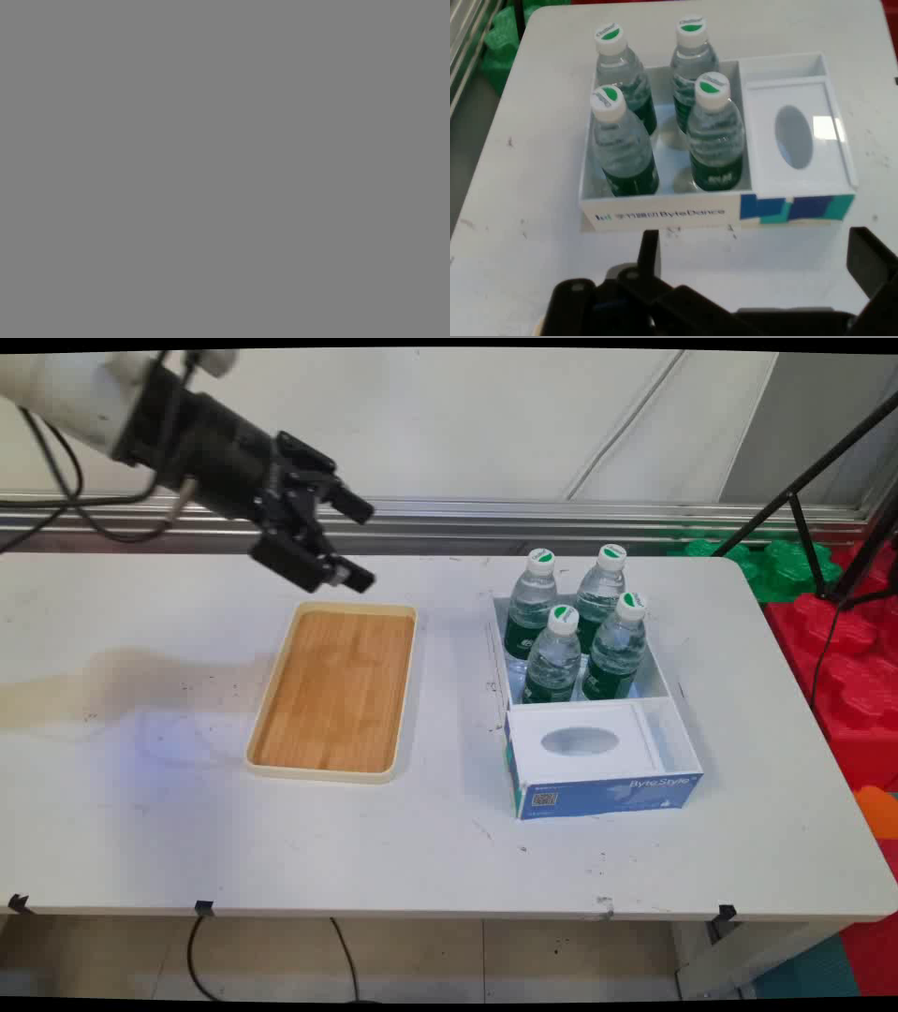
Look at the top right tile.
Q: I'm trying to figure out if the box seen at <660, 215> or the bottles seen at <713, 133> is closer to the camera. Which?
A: bottles
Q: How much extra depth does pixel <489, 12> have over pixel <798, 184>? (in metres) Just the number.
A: 0.427
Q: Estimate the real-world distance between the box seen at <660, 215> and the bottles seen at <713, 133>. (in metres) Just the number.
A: 0.131
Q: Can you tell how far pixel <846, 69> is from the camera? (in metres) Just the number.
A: 0.615
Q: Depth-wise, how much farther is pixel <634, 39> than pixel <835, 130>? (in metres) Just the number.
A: 0.232
